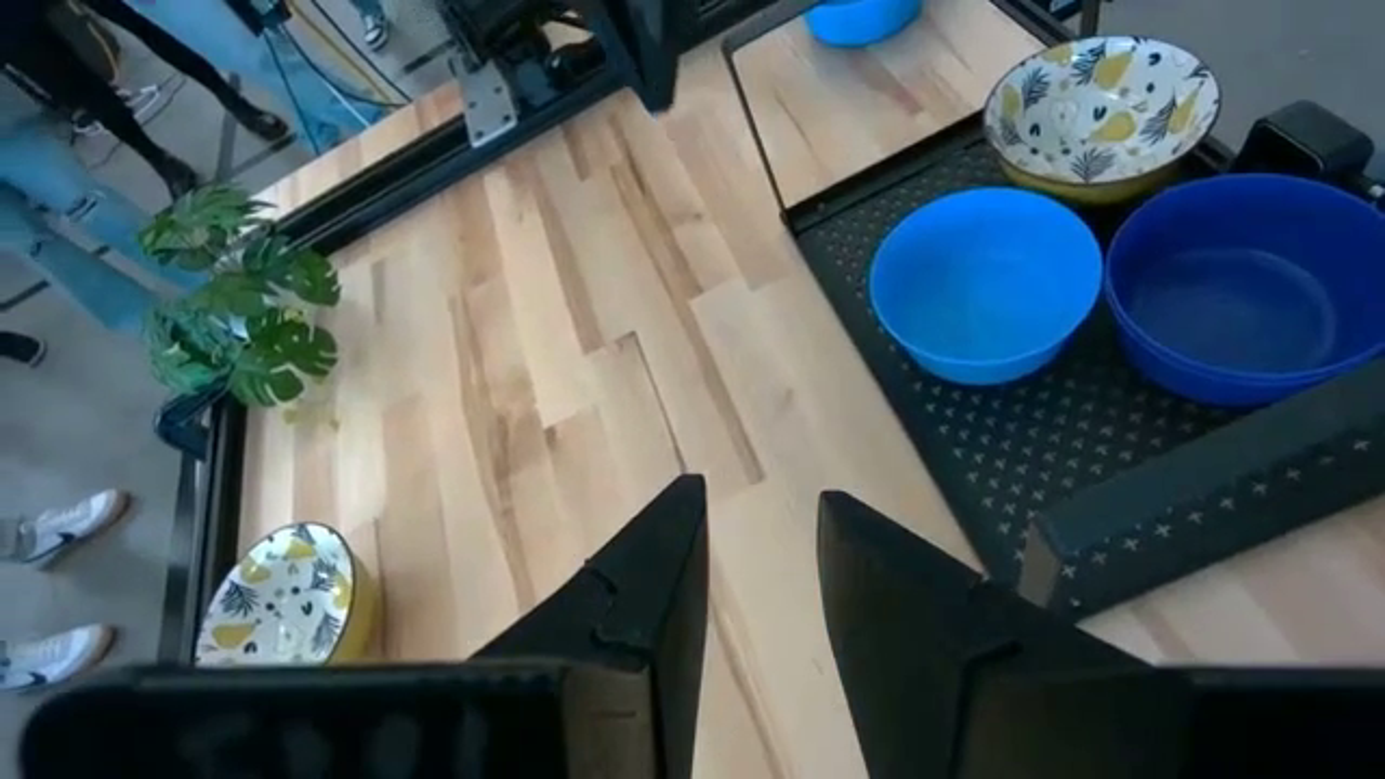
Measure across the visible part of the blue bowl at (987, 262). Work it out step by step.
Real size ≈ 11.2 cm
Opposite edges: (906, 219), (1063, 341)
Size in pixels = √((1063 - 906)² + (341 - 219)²) = 199 px
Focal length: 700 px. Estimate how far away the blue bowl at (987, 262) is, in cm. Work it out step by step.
Distance = focal length × real size / size in pixels = 700 × 11.2 / 199 = 39.4 cm
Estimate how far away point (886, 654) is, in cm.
7.8
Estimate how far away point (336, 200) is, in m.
0.72
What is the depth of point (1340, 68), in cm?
129.4
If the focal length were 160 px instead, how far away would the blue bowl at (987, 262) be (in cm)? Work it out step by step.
Distance = focal length × real size / size in pixels = 160 × 11.2 / 199 = 9.0 cm
